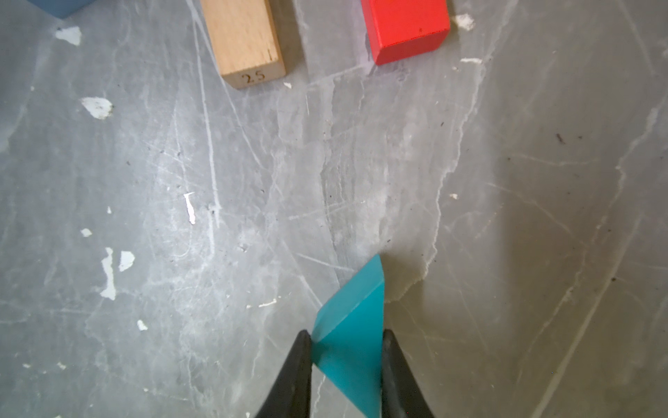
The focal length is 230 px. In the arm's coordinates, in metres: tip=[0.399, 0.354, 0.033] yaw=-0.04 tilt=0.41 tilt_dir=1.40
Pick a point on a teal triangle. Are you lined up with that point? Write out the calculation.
Teal triangle: pixel (346, 335)
Spot straight below the gripper: (337, 342)
Error right in the picture ≈ 0.003 m
Error up in the picture ≈ 0.010 m
Picture right, in the arm's axes = (cos(yaw), sin(yaw)) = (cos(-0.04), sin(-0.04)) = (0.999, -0.040)
Picture up, in the arm's axes = (-sin(yaw), cos(yaw)) = (0.040, 0.999)
Move = error right × picture right + error up × picture up = 0.003 × (0.999, -0.040) + 0.010 × (0.040, 0.999) = (0.003, 0.010) m
New position = tip + move = (0.399, 0.354) + (0.003, 0.010) = (0.402, 0.364) m
Length of the move = √(0.003² + 0.010²) = 0.010 m
Lined up (within 0.02 m)? 0.010 < 0.02, so yes
